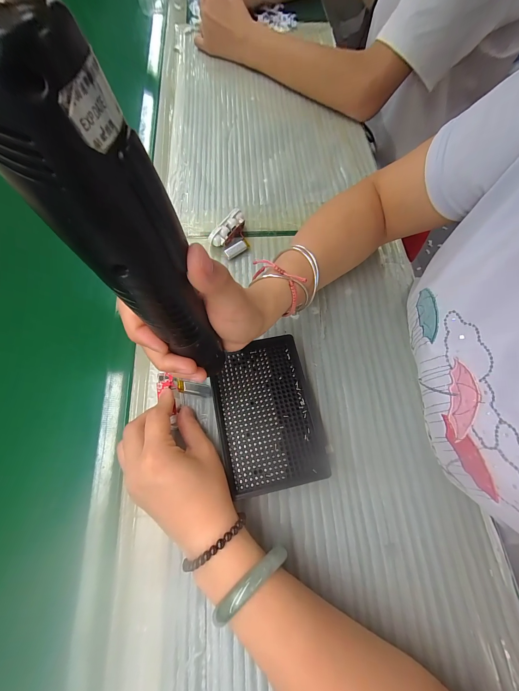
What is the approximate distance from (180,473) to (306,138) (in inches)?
19.83

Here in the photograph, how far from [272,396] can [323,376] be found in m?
0.064

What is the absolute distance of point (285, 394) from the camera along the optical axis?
0.896 feet

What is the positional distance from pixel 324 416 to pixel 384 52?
1.667 feet

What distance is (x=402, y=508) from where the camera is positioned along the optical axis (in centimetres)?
24.4

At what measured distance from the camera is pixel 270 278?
232mm

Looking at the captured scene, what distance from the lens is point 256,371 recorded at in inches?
11.07

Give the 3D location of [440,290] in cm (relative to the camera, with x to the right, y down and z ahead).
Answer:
(14.0, -4.3, 21.3)

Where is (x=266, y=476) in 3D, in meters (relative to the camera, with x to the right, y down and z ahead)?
(0.006, 0.118, 0.246)

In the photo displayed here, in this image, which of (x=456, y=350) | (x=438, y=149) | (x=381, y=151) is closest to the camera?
(x=456, y=350)

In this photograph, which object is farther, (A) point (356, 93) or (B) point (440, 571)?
(A) point (356, 93)

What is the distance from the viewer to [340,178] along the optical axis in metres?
0.407

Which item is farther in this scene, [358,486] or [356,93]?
[356,93]

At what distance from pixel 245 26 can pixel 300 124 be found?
0.212 metres

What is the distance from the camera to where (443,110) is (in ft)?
1.801

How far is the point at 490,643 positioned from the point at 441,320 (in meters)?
0.261

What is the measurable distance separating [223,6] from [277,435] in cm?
72.0

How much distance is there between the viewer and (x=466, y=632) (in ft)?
0.727

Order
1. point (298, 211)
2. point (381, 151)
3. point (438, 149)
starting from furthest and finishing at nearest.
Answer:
point (381, 151), point (298, 211), point (438, 149)

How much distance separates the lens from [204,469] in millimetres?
215

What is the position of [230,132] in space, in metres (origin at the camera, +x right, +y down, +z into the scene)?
(-0.047, -0.341, 0.438)

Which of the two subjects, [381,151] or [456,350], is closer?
[456,350]

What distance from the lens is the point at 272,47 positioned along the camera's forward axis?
0.452 meters
